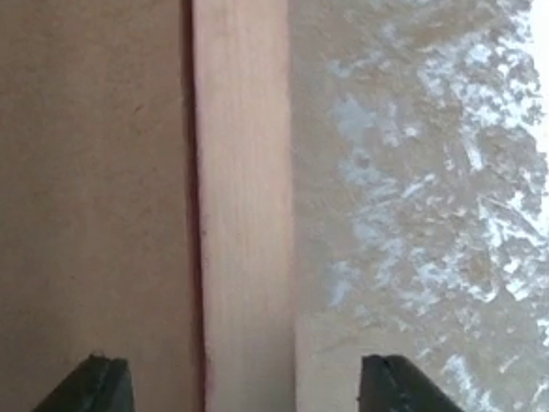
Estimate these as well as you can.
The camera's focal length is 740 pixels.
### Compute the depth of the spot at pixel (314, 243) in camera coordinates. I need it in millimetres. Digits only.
175

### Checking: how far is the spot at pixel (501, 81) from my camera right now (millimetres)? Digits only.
177

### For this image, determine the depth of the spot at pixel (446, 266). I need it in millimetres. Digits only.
175

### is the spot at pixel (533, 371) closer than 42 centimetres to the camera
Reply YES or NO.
YES

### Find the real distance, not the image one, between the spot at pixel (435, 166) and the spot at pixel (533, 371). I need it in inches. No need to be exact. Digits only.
2

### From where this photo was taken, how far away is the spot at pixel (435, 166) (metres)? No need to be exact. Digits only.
0.18

